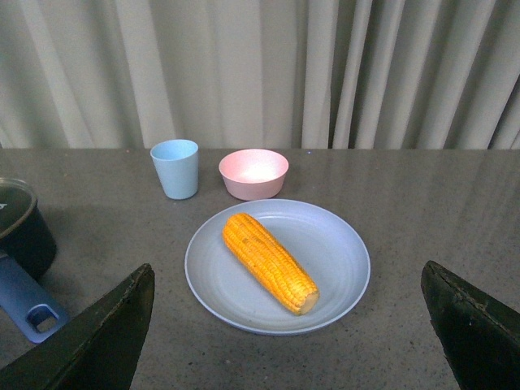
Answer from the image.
Query: Quick check: fingertips to the corn, along the approach axis, how far?
Result: Approx. 23 cm.
Query: Determine the axial distance between the fingertips and the cup at [183, 175].
Result: Roughly 39 cm.
Query: If you want to line up with the cup at [183, 175], is it a left or a right move?
Result: The answer is left.
